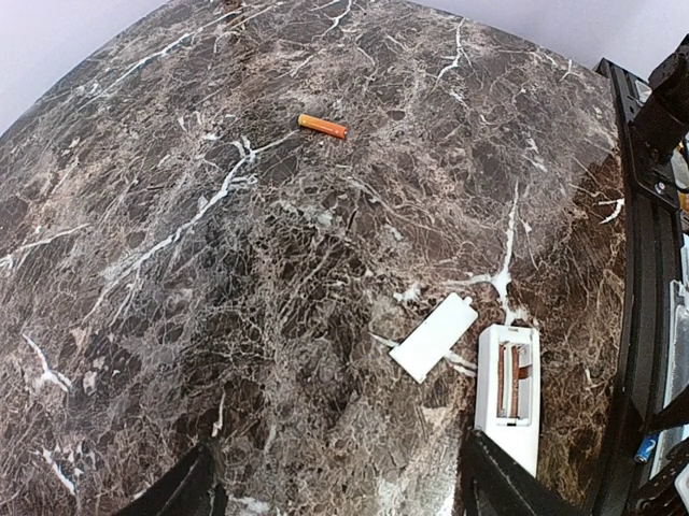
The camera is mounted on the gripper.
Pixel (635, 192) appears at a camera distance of 28.7 centimetres.
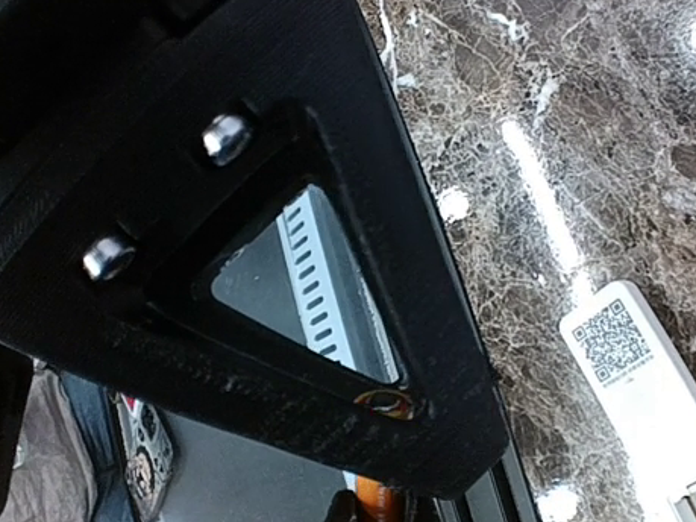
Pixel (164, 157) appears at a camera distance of 6.5 centimetres.
